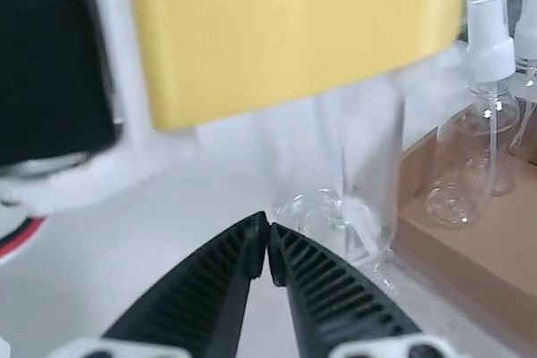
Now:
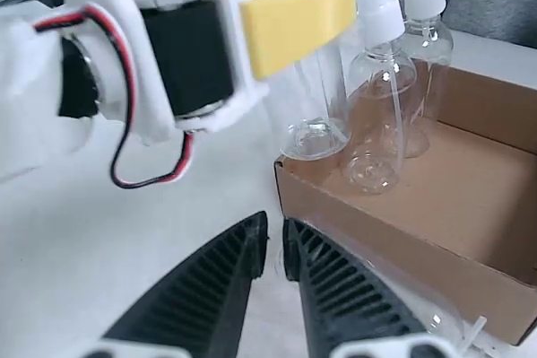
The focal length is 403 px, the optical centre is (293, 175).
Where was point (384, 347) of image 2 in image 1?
on the gripper
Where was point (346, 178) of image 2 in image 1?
[425, 208]
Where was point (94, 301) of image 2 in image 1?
hidden
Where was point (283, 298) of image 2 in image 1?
hidden
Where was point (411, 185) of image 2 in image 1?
[494, 224]
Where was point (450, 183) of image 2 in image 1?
out of view
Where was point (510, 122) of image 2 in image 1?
out of view
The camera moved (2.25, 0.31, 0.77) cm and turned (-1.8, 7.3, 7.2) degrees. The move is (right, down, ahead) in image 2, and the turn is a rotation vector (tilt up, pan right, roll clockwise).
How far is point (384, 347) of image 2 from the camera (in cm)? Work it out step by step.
In image 1: it moves with the camera, so can't triangulate
Depth ≈ 7.6 cm
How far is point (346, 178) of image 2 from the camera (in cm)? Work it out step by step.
In image 1: (425, 208)
Lens distortion: small
With the camera's turn undone = (425, 208) rotated by (1.8, -7.3, -7.2) degrees = (372, 181)
Disparity in x = 372 − 346 = 26 px
Pixels from centre = 372 − 293 = 79 px
Depth = (focal length × move right − pixels from centre × move ahead) ÷ disparity = (403 × 2.25 − 79 × 0.77) ÷ 26 = (906.75 − 60.83) ÷ 26 = 845.92 ÷ 26 = 32.5 cm
